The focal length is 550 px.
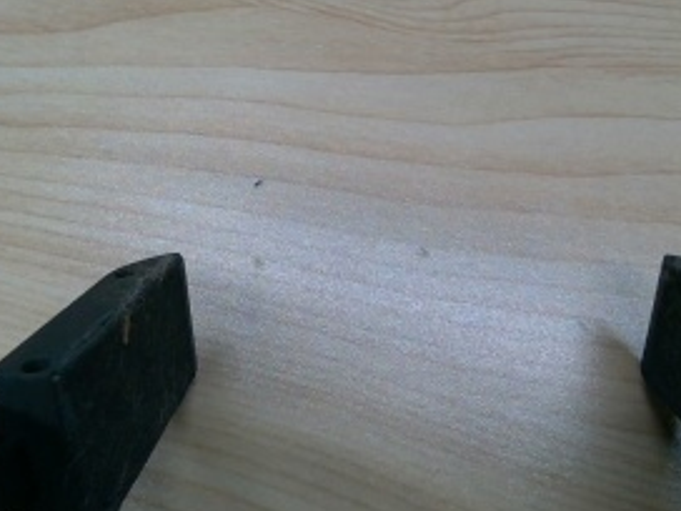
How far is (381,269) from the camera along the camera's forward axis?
0.11 metres

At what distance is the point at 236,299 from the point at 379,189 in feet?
0.12

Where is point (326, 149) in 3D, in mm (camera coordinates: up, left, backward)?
(24, 3, -124)

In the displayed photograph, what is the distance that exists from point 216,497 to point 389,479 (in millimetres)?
29

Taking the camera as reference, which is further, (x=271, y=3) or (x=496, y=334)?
(x=271, y=3)

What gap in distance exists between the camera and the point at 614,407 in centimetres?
9.4

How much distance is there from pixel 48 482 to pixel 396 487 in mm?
52

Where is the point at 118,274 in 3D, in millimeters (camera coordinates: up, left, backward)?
(-3, 33, -84)

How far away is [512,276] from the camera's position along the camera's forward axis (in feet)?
0.35

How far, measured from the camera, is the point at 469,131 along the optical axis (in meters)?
0.12

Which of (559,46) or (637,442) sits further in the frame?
(559,46)

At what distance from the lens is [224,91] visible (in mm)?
133

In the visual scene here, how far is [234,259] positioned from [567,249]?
0.07m

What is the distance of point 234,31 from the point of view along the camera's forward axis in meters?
0.14

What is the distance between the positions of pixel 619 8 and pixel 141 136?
127mm

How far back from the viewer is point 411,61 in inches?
5.33

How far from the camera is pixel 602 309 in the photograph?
10.3 cm

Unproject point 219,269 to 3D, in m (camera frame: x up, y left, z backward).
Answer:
(-0.003, 0.024, -0.111)

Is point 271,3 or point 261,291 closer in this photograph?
point 261,291

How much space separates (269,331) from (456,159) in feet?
0.18

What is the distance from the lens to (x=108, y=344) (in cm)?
6.9
